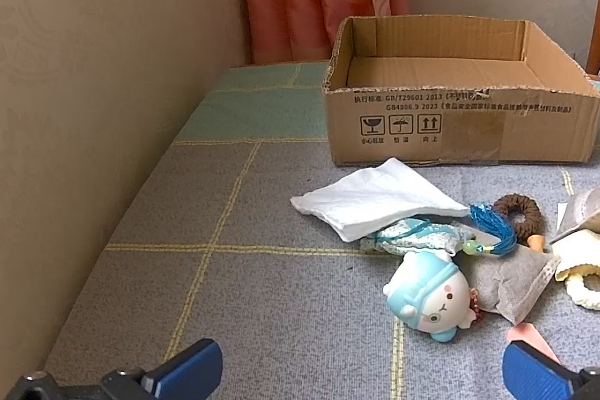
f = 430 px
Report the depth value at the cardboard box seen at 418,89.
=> 13.0 inches.
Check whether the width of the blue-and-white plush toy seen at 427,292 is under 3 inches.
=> Yes.
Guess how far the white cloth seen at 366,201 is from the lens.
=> 12.4 inches.
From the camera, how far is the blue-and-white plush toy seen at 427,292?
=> 9.3 inches.
